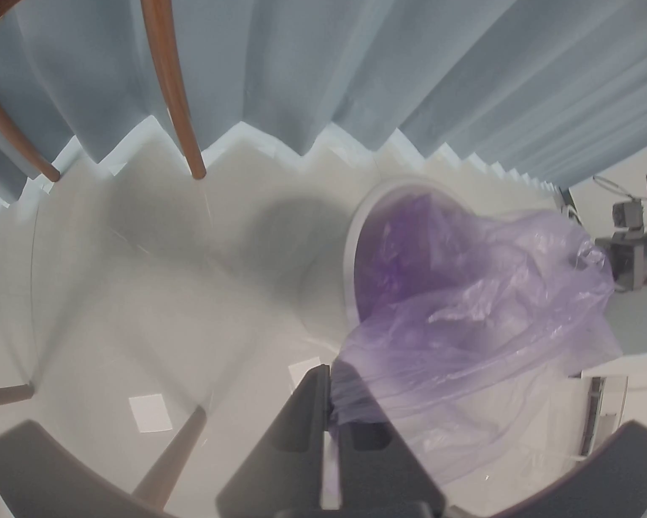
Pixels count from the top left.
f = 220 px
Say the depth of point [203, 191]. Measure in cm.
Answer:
36.0 cm.
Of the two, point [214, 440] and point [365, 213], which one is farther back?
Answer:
Point [214, 440].
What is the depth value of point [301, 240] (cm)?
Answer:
40.5 cm.
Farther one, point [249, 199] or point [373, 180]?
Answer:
Point [373, 180].
